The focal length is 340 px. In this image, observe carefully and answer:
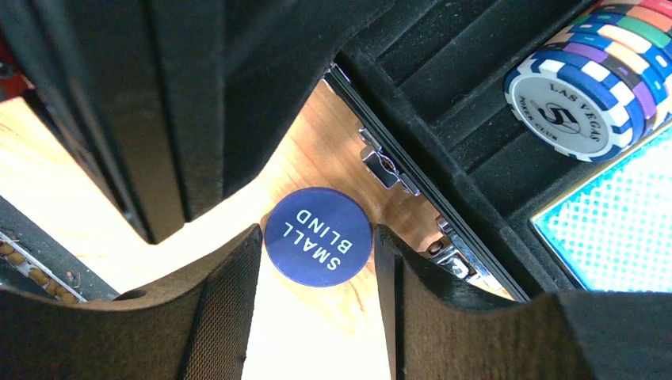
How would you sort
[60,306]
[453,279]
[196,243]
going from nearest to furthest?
[60,306] < [453,279] < [196,243]

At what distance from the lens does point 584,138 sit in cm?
10.3

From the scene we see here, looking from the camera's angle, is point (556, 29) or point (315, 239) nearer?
point (556, 29)

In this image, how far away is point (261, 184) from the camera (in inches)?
5.77

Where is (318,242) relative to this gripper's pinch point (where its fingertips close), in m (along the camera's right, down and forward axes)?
(0.000, 0.004, 0.000)

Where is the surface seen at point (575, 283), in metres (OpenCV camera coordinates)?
(0.091, 0.036, 0.127)

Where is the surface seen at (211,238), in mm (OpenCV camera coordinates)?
(-56, 23, 155)

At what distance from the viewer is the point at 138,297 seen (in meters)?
0.070

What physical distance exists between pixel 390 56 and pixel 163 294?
102 millimetres

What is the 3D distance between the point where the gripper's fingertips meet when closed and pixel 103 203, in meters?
0.098

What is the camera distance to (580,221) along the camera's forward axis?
0.117 metres

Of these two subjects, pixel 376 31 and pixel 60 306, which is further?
pixel 376 31

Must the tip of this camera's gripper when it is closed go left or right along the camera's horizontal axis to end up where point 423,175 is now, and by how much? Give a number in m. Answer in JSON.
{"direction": "right", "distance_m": 0.034}

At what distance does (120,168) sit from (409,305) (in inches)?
2.79

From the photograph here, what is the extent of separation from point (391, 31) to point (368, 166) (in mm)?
49

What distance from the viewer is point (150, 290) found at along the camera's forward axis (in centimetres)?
7.7

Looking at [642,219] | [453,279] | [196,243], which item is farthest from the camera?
[196,243]

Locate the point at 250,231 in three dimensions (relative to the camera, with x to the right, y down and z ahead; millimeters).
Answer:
(-32, 17, 132)

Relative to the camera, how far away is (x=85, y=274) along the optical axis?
0.612 ft

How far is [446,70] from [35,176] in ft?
0.582

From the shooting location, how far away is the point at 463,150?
130 millimetres

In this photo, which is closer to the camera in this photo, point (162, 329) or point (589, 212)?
point (162, 329)

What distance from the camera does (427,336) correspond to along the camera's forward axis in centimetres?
6.7

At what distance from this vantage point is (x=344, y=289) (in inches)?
6.35

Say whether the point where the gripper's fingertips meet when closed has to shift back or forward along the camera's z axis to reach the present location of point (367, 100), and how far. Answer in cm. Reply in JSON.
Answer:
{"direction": "back", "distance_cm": 4.9}

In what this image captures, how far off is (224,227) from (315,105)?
68mm

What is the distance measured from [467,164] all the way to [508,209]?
23 millimetres
